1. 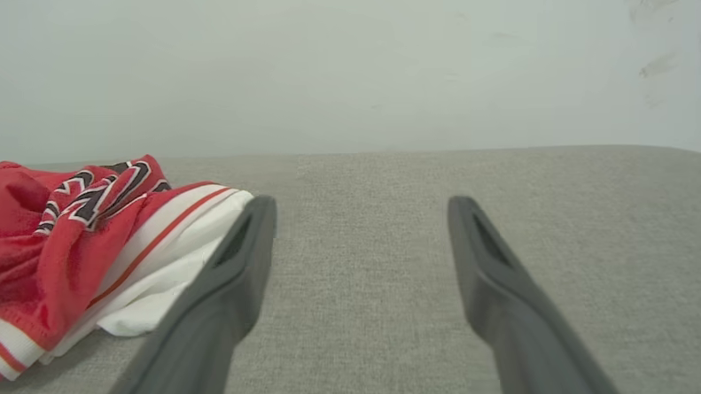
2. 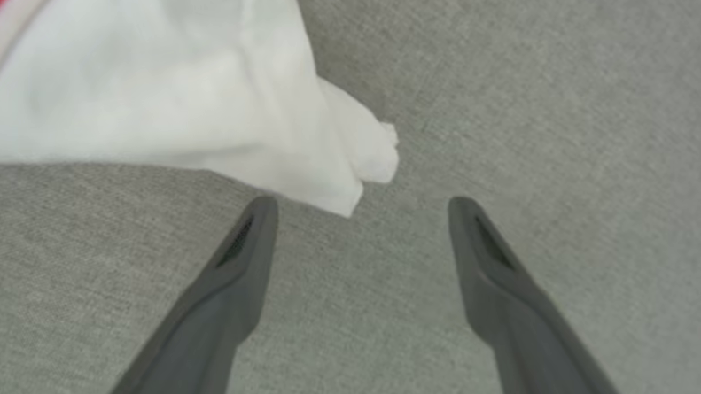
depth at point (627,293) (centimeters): 18.9
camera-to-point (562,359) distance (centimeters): 6.7
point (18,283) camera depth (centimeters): 13.1
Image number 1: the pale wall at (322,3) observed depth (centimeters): 52.5
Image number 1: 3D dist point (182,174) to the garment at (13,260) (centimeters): 20.1
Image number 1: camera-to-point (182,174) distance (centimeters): 40.1
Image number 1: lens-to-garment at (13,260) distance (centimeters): 20.7
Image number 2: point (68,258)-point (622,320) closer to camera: point (68,258)
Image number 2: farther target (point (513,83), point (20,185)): point (513,83)
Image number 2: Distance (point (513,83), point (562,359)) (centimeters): 11.1
